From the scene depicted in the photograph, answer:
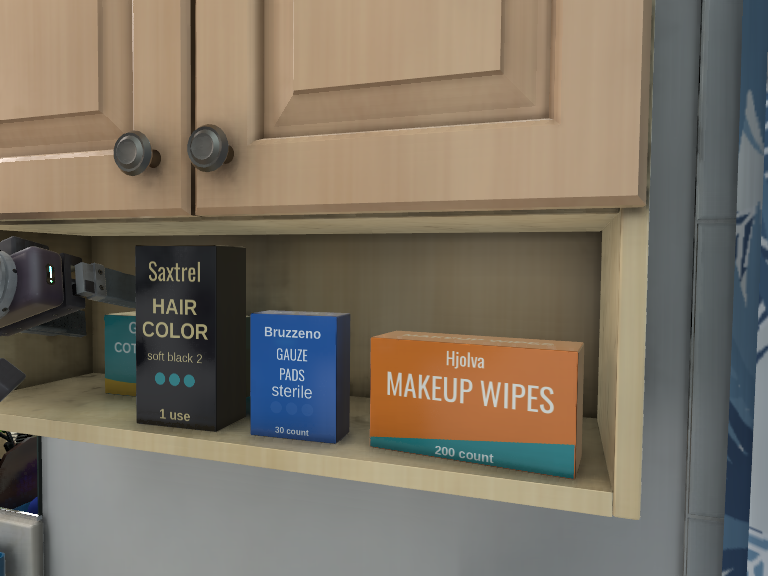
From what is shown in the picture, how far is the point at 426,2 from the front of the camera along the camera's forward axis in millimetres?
348

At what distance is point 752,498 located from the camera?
366mm

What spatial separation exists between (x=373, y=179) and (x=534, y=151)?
10.3 centimetres

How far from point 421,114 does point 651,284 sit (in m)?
0.280

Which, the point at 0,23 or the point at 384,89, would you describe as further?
the point at 0,23

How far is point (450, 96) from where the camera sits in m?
0.352

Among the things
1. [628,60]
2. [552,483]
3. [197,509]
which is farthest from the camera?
[197,509]

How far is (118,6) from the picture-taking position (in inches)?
17.03

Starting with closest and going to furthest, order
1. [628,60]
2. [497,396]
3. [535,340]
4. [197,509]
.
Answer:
1. [628,60]
2. [497,396]
3. [535,340]
4. [197,509]

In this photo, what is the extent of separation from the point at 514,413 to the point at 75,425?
1.223ft

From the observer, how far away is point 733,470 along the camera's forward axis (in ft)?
1.395

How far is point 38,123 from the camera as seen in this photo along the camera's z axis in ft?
1.504

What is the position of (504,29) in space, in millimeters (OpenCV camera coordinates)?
(74, -159, 336)

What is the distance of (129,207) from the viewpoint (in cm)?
42.6

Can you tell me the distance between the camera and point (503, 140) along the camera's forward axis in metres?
0.335

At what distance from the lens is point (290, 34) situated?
38.3 centimetres

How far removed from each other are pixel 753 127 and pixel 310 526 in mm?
567

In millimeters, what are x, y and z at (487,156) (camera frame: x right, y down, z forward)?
(64, -81, 338)

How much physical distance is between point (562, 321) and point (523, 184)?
22.2 centimetres

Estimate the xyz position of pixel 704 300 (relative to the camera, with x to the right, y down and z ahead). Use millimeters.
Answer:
(280, 11, 478)

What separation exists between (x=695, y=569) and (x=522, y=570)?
153 millimetres

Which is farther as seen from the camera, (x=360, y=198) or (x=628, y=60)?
(x=360, y=198)
